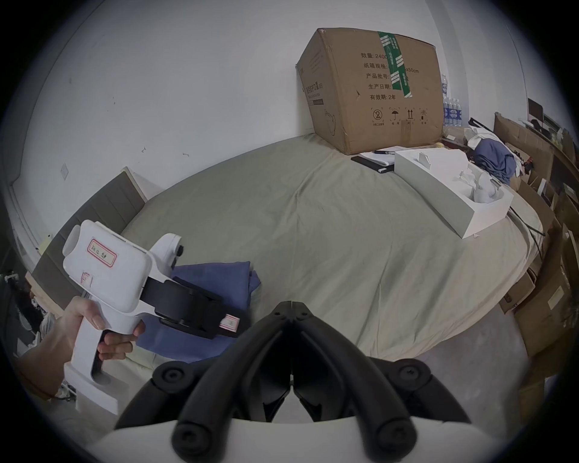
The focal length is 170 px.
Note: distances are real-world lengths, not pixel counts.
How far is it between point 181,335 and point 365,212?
397 millimetres

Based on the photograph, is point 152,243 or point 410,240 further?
point 152,243

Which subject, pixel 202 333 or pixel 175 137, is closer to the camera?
pixel 202 333

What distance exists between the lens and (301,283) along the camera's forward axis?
0.817 feet

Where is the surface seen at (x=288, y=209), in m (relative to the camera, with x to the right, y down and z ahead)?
(-0.002, -0.052, 0.398)

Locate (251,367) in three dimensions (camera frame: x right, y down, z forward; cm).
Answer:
(-1.4, 5.2, 5.1)

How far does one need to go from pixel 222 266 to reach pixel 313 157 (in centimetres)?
52.9

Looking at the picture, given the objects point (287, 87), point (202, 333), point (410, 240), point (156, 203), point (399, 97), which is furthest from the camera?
point (156, 203)

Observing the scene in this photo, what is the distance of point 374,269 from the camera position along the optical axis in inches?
9.03

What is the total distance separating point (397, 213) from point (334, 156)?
1.253 feet

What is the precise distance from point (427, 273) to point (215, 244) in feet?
1.37

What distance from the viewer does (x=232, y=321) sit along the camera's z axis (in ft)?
0.54

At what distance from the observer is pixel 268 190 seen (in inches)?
19.69

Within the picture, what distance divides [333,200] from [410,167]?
0.21m

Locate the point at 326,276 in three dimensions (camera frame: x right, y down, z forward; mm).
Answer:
(55, 66, 247)

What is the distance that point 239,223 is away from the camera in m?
0.41

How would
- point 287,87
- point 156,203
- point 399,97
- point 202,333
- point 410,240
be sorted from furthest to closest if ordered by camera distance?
point 156,203 > point 287,87 > point 399,97 > point 410,240 > point 202,333

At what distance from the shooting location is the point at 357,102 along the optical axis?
45.5cm

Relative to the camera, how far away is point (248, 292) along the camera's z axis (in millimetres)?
247

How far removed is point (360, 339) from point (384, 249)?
14.7 cm

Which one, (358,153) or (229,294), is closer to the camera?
(229,294)

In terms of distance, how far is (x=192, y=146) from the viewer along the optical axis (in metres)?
1.00

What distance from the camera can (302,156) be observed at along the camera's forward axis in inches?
26.30
